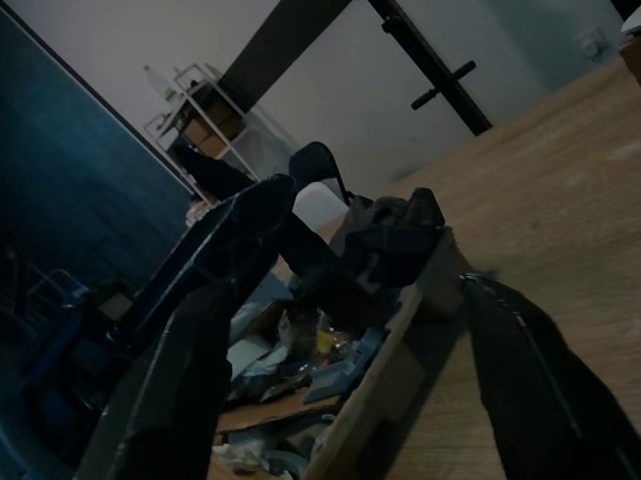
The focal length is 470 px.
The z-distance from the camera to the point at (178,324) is 8.2 centimeters.
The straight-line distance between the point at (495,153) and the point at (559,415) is 65.3 centimeters.
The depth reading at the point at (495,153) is 66.8 centimeters.
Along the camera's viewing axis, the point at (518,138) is 63.7 centimeters out.
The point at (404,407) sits 33.3 centimeters from the camera.
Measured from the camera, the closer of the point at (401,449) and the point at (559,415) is the point at (559,415).
